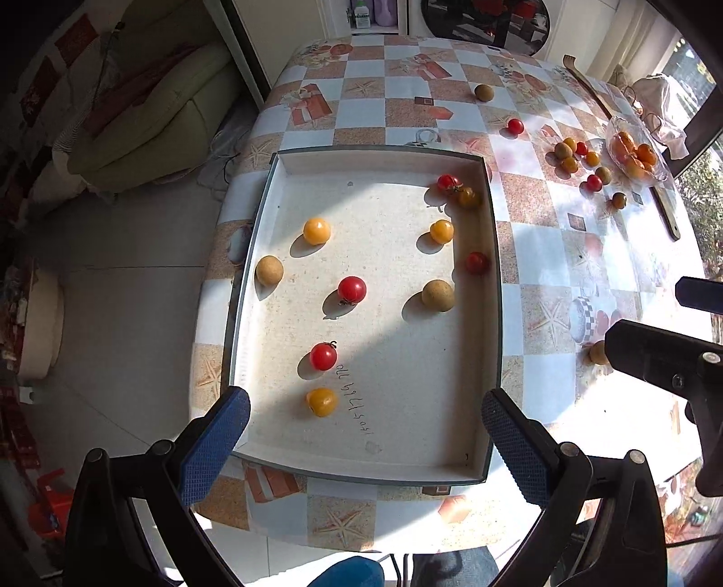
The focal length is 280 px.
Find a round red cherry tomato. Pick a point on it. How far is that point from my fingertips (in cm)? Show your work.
Where the fingertips would meet: pixel (363, 380), depth ≈ 13.1 cm
Round red cherry tomato: pixel (322, 357), depth ≈ 21.2 cm
Forward = object depth - fingertip depth = 21.2 - 13.1 = 8.1 cm
Right of the fingertips ≈ -3.2 cm
Down from the fingertips ≈ 0.4 cm
Distance = √(forward² + right² + down²) = √(8.1² + (-3.2)² + 0.4²) = 8.7 cm
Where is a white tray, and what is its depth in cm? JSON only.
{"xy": [415, 370], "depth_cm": 22.2}
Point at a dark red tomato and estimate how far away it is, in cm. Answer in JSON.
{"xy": [478, 263], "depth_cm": 22.2}
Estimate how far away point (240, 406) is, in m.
0.097
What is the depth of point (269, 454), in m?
0.209
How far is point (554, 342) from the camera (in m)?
0.217
